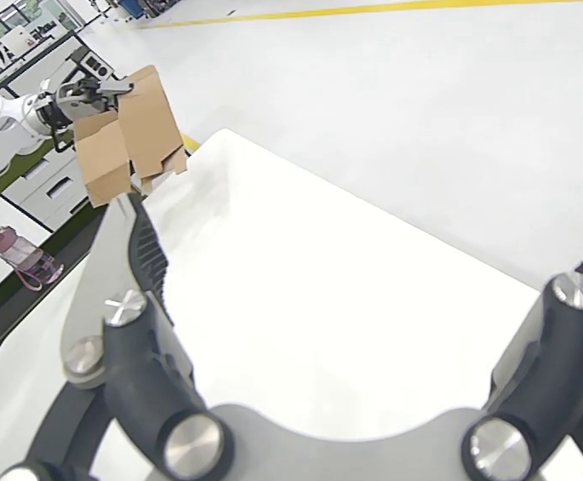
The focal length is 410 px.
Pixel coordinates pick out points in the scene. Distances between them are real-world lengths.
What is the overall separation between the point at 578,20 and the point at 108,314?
1.964 m

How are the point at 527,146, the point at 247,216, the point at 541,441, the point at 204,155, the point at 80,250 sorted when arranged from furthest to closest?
the point at 80,250, the point at 527,146, the point at 204,155, the point at 247,216, the point at 541,441

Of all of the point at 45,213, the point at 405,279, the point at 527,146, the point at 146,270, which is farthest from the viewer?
the point at 45,213

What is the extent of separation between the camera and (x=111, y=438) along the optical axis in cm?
54.7

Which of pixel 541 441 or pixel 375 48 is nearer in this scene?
pixel 541 441

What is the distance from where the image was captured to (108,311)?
3.55 inches

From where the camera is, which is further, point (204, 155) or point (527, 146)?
point (527, 146)

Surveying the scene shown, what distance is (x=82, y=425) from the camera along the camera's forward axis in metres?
0.086

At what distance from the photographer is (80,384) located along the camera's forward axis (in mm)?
88

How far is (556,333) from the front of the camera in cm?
6.8

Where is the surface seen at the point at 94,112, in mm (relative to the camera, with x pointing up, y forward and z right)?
(216, 712, -333)

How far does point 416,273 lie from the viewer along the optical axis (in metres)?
0.414

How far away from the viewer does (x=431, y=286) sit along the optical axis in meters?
0.395

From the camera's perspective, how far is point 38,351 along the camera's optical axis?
75.7 centimetres

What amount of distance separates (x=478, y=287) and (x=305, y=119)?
1814 millimetres

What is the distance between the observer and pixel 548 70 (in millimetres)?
1289

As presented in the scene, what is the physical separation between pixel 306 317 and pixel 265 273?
103 mm

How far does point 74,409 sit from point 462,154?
141.0 cm

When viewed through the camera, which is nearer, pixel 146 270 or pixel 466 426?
pixel 466 426

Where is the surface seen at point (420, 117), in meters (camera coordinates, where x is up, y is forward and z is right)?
(0.500, 1.553, 0.516)

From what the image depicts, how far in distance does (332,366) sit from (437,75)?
1634mm

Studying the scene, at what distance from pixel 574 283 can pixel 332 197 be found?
49.4 centimetres

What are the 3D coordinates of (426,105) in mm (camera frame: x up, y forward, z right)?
(564, 1575, 552)
